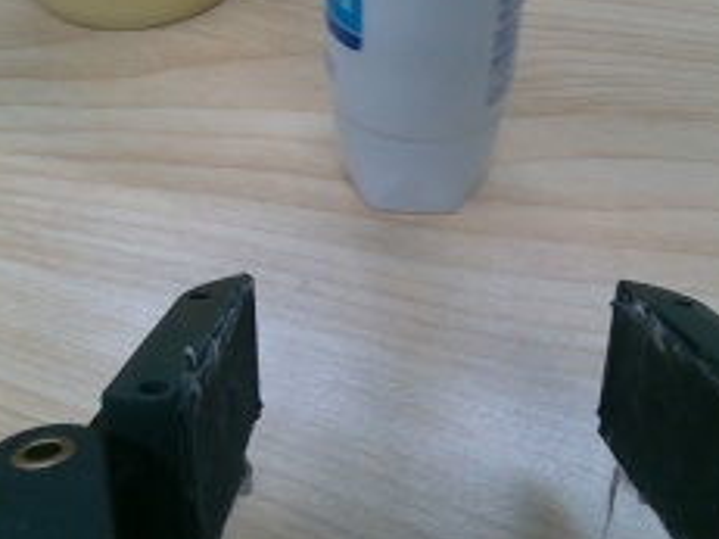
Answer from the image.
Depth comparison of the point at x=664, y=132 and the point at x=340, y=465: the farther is the point at x=664, y=132.
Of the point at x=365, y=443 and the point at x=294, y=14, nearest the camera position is the point at x=365, y=443.
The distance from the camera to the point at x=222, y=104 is 7.2 in.
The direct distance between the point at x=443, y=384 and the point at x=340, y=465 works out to 1.0 in.
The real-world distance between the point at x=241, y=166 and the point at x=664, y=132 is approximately 4.2 in.
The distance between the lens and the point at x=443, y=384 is 5.2 in.
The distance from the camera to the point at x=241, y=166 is 6.6 in.
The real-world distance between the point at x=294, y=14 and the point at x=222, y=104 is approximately 1.7 in.
